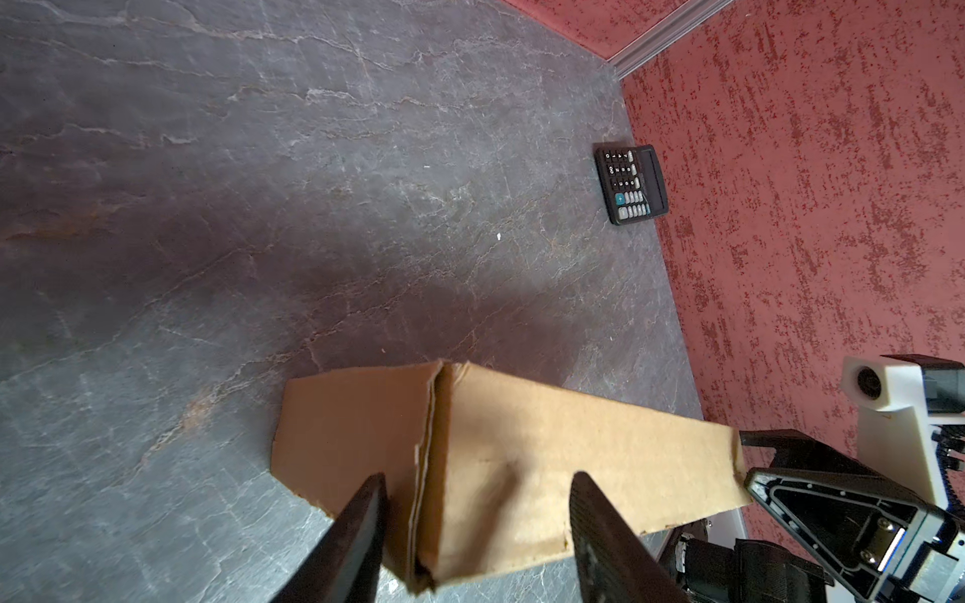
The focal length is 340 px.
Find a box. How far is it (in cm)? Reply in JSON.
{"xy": [477, 440], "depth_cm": 9.9}
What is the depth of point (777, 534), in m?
0.617
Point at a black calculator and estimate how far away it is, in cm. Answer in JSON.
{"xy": [628, 168], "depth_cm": 55.9}
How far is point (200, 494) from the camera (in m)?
0.175
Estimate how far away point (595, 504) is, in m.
0.079
